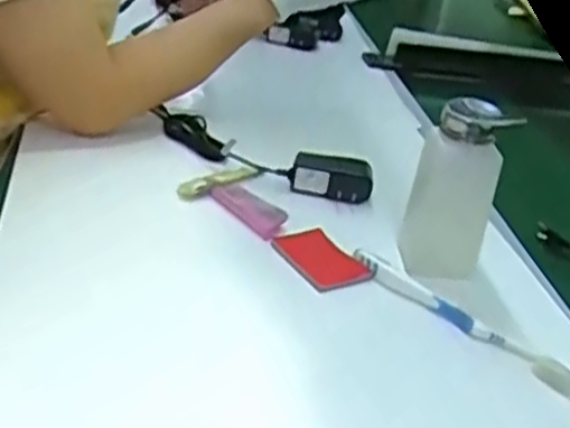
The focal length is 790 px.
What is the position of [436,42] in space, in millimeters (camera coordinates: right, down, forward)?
(223, -254, 1172)

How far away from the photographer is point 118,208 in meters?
0.679

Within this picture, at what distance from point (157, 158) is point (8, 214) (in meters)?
0.155

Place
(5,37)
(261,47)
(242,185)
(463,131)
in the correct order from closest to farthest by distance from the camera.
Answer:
(463,131), (5,37), (242,185), (261,47)

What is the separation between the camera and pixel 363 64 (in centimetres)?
113.2

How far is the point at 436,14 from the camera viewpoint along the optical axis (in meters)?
2.194

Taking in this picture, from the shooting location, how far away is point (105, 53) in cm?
73.3

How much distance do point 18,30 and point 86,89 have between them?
0.345 feet

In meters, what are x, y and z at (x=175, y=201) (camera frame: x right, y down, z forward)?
(-0.095, -0.011, 0.679)

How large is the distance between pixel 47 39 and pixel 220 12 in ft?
0.608

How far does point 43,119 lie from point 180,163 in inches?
6.66

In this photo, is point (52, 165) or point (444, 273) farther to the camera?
point (52, 165)

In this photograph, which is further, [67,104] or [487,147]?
[67,104]

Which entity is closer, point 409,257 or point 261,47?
point 409,257

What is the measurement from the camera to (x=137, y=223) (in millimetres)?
659

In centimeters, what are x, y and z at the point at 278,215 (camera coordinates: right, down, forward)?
(-0.6, 0.1, 63.8)

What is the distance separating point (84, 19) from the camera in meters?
0.709

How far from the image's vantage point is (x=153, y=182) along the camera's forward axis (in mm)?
694

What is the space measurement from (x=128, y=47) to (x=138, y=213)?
19.9 centimetres

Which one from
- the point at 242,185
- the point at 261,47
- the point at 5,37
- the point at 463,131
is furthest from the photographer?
the point at 261,47

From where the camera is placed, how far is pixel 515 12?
1638 mm

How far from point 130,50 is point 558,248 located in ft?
1.462

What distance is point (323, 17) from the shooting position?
1209 millimetres
